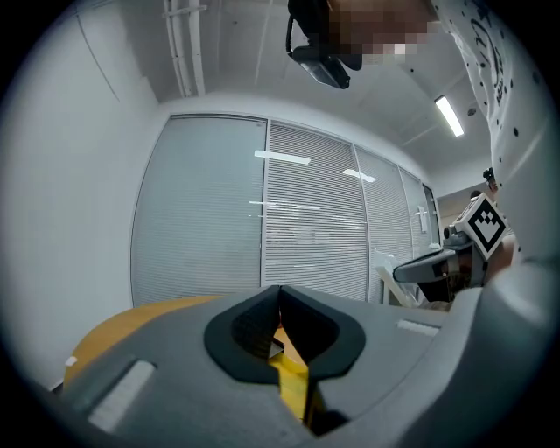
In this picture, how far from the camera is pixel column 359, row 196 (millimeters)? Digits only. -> 1352
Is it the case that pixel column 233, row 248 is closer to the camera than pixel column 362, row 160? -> Yes
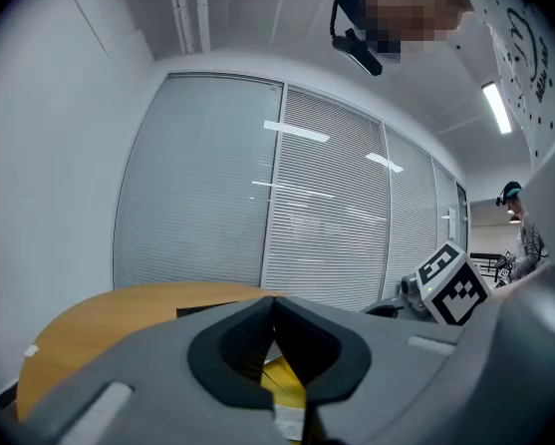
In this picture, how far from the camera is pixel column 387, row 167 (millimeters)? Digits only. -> 1280
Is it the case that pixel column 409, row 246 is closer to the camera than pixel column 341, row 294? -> No
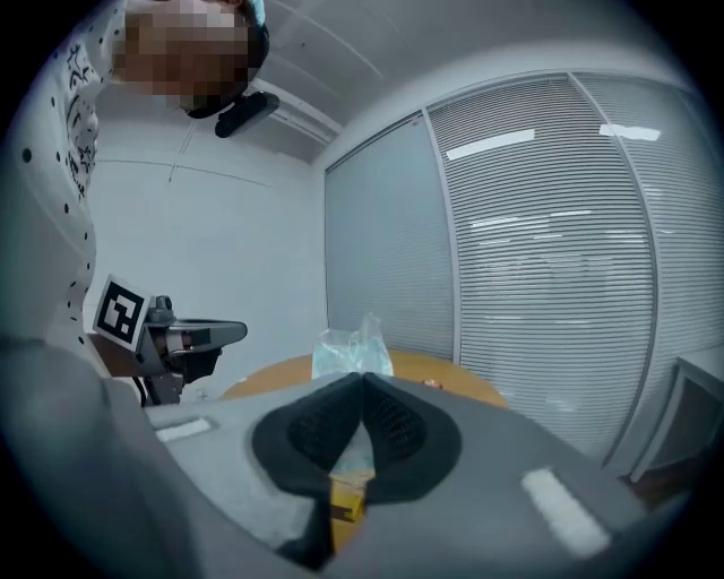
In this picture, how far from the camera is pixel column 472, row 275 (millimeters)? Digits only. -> 781
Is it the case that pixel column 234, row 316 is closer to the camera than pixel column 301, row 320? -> Yes
